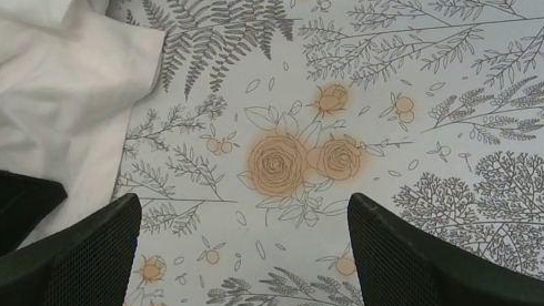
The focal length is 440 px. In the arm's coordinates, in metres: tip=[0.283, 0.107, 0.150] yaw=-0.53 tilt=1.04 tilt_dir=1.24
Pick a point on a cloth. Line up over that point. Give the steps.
Cloth: at (38, 87)
Going straight down, the gripper lands at: (315, 204)
Gap right in the picture ≈ -0.186 m
Gap up in the picture ≈ 0.082 m
Picture right, in the arm's axes = (cos(yaw), sin(yaw)) = (cos(-0.53), sin(-0.53)) = (0.863, -0.506)
Picture up, in the arm's axes = (-sin(yaw), cos(yaw)) = (0.506, 0.863)
Move = gap right × picture right + gap up × picture up = -0.186 × (0.863, -0.506) + 0.082 × (0.506, 0.863) = (-0.119, 0.165) m
New position = tip + move = (0.283, 0.107) + (-0.119, 0.165) = (0.164, 0.272) m
Distance to move = √((-0.119)² + 0.165²) = 0.203 m
Lined up already (within 0.02 m)? 0.203 ≥ 0.02, so no
